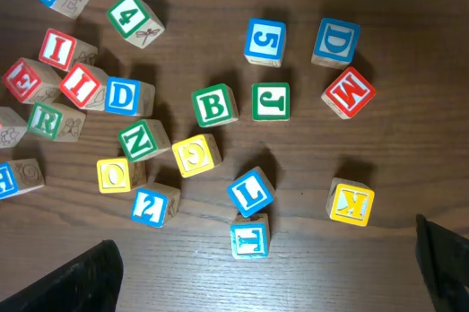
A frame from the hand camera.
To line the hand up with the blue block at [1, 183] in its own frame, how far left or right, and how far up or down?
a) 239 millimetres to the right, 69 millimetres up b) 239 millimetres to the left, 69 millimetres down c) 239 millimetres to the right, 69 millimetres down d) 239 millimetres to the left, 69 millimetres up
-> b
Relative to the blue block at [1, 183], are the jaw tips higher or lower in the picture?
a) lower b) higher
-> a
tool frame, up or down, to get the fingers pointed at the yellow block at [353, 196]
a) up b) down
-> b
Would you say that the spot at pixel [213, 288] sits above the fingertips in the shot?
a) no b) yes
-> a
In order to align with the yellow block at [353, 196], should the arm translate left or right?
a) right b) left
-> a
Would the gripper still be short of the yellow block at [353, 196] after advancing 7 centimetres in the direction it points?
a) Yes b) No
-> a
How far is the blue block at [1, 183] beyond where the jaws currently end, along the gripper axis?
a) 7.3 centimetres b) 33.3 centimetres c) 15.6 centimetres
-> c
